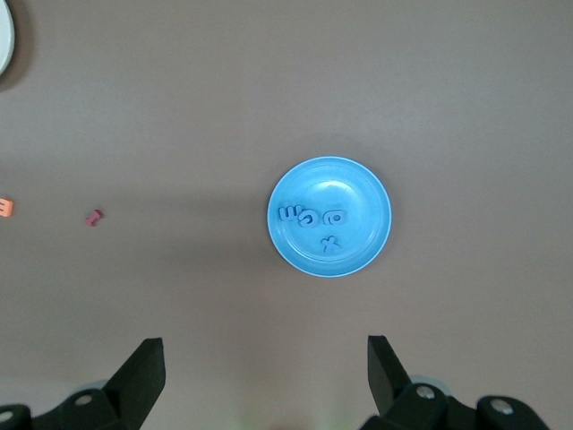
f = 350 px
the blue plate physical width (cm) = 19.7
measured depth of the blue plate (cm) = 57.5
